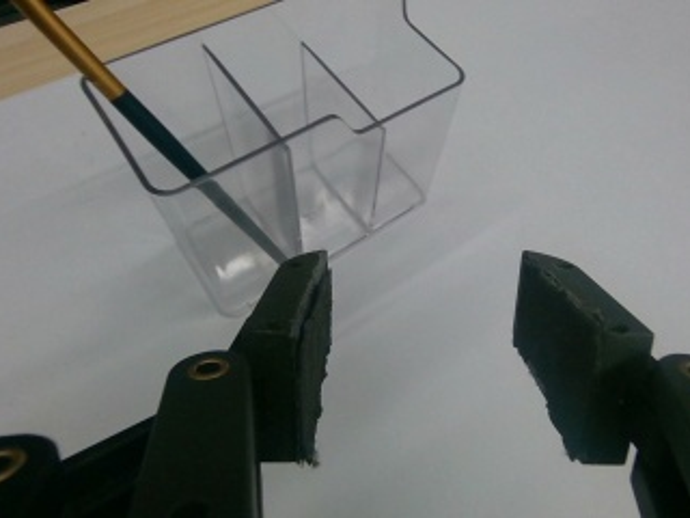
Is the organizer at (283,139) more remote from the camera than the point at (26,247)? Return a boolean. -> False
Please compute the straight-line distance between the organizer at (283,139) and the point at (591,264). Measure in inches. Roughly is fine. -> 7in
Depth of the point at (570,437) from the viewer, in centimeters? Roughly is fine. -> 8cm
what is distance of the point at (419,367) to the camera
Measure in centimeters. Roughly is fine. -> 22cm
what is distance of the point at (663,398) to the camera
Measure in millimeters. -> 61mm
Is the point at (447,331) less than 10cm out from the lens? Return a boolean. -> False
